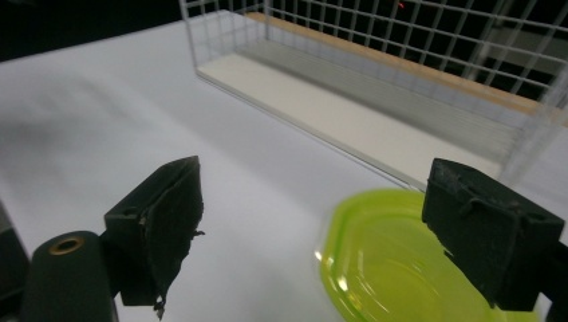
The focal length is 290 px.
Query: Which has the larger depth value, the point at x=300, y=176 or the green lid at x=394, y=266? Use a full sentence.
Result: In this photo, of the point at x=300, y=176 and the green lid at x=394, y=266, the more distant one is the point at x=300, y=176.
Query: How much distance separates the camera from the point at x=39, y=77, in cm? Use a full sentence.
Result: The depth of the point at x=39, y=77 is 42.0 cm.
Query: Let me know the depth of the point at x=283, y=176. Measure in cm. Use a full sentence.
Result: The point at x=283, y=176 sits 28.7 cm from the camera.
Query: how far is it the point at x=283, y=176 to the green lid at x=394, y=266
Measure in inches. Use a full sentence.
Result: From the point at x=283, y=176 to the green lid at x=394, y=266 it is 5.0 in.
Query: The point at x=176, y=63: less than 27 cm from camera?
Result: Nope
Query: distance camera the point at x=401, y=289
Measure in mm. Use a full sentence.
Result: The z-distance from the camera to the point at x=401, y=289 is 207 mm.
